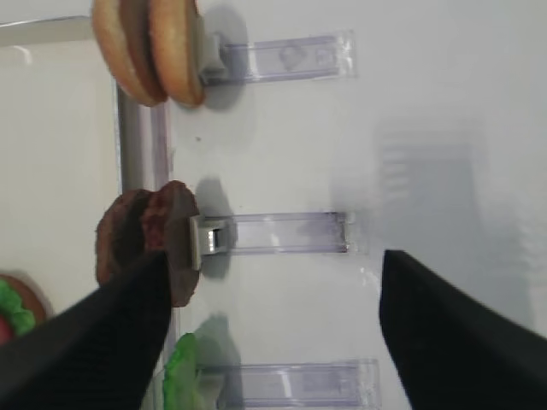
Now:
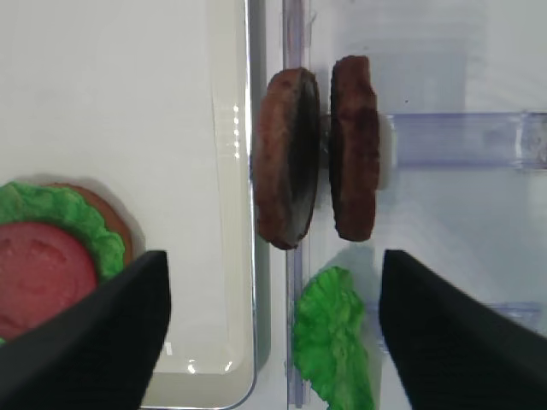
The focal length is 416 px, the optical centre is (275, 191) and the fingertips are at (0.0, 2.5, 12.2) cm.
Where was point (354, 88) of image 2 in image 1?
[153, 203]
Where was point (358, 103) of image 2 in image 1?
[151, 213]
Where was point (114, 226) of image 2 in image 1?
[30, 305]
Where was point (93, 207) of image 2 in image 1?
[15, 290]
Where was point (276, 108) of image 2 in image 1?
[108, 217]
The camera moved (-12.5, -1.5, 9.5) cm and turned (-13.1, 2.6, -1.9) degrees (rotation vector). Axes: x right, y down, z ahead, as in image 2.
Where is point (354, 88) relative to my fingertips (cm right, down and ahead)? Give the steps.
In image 1: (153, 203)
Lens distortion: small
With the camera's turn undone = (153, 203) rotated by (13.1, -2.6, 1.9) degrees = (131, 102)
Parallax in x = 131 - 354 = -223 px
Pixels from centre = 131 - 275 = -144 px
Depth = (focal length * move right - pixels from centre * move ahead) / parallax = (416 * (-12.5) - (-144) * 9.5) / (-223) = (-5200 - (-1368)) / (-223) = -3832 / (-223) = 17.2 cm
Right of the camera = (x - centre x) * depth / focal length = (354 - 275) * 17.2 / 416 = 3.3 cm
Down from the camera = (y - centre y) * depth / focal length = (88 - 191) * 17.2 / 416 = -4.3 cm
From the fingertips = (right, down, depth) - fingertips = (3.3, -4.3, 17.2) - (0.0, 2.5, 12.2) = (3.3, -6.8, 5.0) cm
Is that point where the fingertips would close? no
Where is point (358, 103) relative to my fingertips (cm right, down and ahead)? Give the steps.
In image 1: (151, 213)
Lens distortion: small
With the camera's turn undone = (151, 213) rotated by (13.1, -2.6, 1.9) degrees = (129, 112)
Parallax in x = 129 - 358 = -229 px
Pixels from centre = 129 - 275 = -146 px
Depth = (focal length * move right - pixels from centre * move ahead) / parallax = (416 * (-12.5) - (-146) * 9.5) / (-229) = (-5200 - (-1387)) / (-229) = -3813 / (-229) = 16.7 cm
Right of the camera = (x - centre x) * depth / focal length = (358 - 275) * 16.7 / 416 = 3.3 cm
Down from the camera = (y - centre y) * depth / focal length = (103 - 191) * 16.7 / 416 = -3.5 cm
From the fingertips = (right, down, depth) - fingertips = (3.3, -3.5, 16.7) - (0.0, 2.5, 12.2) = (3.3, -6.0, 4.5) cm
Is that point where the fingertips would close? no
